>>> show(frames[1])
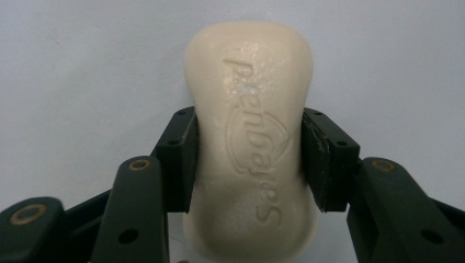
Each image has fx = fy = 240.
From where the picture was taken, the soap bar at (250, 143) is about 0.084 m away.
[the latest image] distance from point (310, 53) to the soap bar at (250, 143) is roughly 0.044 m
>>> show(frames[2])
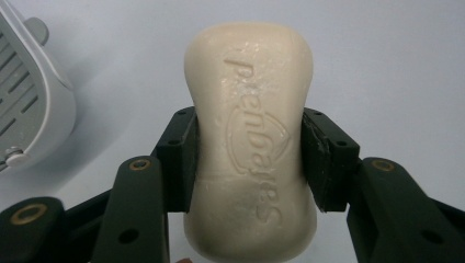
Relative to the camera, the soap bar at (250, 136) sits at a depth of 0.089 m.
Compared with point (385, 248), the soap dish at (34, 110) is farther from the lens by 0.091 m.
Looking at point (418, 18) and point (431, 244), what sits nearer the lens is point (431, 244).
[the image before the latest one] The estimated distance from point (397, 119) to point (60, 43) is 0.166 m.
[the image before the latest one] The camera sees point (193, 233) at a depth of 0.089 m.
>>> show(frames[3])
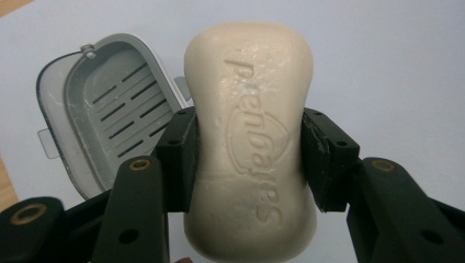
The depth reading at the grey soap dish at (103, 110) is 0.183 m.
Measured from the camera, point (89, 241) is 0.065 m away.
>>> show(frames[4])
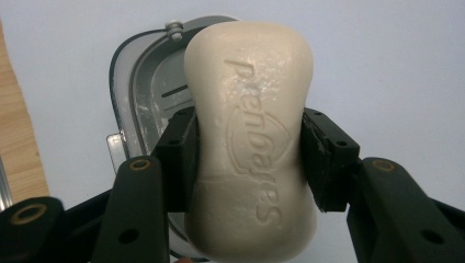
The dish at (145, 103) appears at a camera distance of 0.141 m.
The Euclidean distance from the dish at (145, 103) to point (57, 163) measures 0.084 m.
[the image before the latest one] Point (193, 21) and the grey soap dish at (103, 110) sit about 0.117 m from each other.
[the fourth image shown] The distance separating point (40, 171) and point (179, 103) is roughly 0.126 m.
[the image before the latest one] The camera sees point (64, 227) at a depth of 0.061 m.
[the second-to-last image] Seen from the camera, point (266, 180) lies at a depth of 0.089 m.
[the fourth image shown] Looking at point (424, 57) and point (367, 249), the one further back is point (424, 57).
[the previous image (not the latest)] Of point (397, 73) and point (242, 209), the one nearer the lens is point (242, 209).
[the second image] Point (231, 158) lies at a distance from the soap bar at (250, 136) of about 0.011 m.
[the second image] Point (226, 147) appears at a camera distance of 0.089 m.
